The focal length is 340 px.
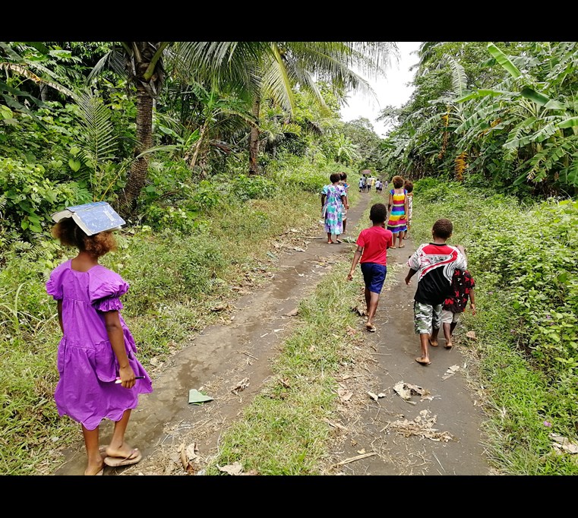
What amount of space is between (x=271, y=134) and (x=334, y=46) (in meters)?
6.57

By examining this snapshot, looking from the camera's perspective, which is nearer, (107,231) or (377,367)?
(107,231)

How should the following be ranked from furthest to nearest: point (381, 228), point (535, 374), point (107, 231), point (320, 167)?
point (320, 167) → point (381, 228) → point (535, 374) → point (107, 231)

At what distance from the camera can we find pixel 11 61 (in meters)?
5.48

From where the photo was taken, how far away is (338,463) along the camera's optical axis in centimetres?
244

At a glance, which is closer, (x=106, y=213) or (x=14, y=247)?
(x=106, y=213)

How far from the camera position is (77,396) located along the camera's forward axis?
2.18 metres

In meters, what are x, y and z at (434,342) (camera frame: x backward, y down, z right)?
(-4.08, 0.99, 1.73)

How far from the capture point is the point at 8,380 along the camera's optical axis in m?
2.78

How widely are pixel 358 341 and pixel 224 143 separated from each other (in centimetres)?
990

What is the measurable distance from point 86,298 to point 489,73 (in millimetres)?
16075

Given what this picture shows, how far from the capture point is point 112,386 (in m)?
2.28

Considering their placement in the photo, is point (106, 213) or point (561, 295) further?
point (561, 295)

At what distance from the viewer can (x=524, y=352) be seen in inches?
144

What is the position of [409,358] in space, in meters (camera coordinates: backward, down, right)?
(-3.83, 1.11, 1.34)

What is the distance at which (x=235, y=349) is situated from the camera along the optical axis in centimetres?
399

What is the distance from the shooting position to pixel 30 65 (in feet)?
19.8

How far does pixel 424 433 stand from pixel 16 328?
3.92 m

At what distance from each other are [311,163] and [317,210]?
8883mm

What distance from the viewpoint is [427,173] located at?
58.6ft

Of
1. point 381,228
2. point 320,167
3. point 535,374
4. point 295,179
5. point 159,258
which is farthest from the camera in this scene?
point 320,167

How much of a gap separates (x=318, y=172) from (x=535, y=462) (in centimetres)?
1608

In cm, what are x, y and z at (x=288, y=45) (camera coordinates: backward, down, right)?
(-873, -542, -2)
